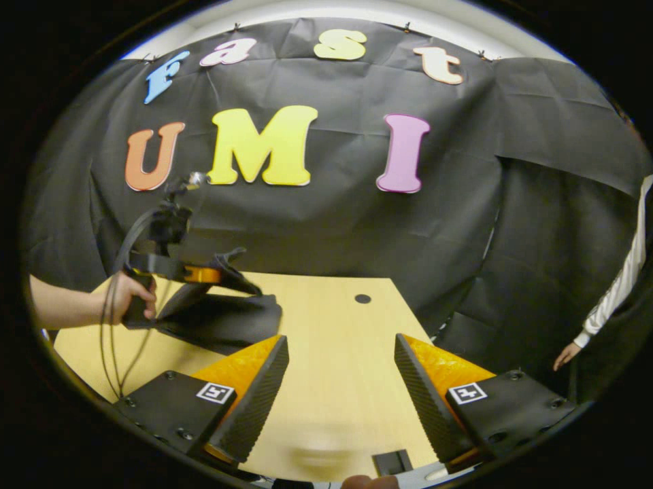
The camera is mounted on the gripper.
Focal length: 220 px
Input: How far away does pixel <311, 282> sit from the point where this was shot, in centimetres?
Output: 74.6 cm
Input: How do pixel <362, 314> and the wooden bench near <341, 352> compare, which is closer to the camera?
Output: the wooden bench near <341, 352>
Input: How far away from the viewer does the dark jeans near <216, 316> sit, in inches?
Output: 19.0 in
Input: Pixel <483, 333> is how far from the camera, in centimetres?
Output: 67.0 cm
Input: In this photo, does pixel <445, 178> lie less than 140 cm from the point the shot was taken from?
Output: yep
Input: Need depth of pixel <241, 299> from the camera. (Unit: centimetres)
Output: 57.2 cm
